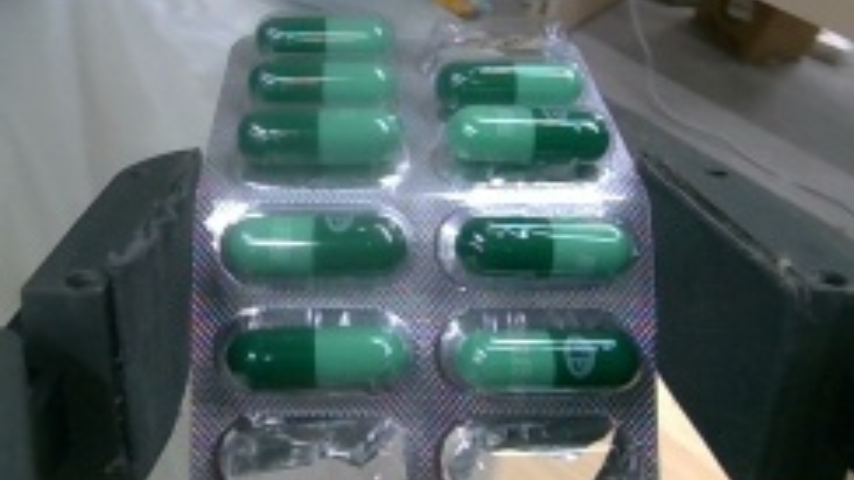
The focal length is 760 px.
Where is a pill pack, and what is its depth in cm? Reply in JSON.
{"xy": [425, 327], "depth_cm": 8.6}
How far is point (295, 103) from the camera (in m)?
0.10
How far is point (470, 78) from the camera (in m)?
0.10
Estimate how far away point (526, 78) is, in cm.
10.3
